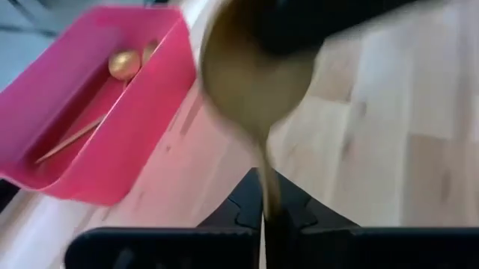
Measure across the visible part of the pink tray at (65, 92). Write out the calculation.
True size ~ 13.9 cm
Edge pixels: (35, 61), (160, 136)
Apparent size = sqrt((160 - 35)**2 + (136 - 61)**2) = 146 px
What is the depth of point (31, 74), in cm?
22.4
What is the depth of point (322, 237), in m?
0.047
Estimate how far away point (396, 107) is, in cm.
19.8
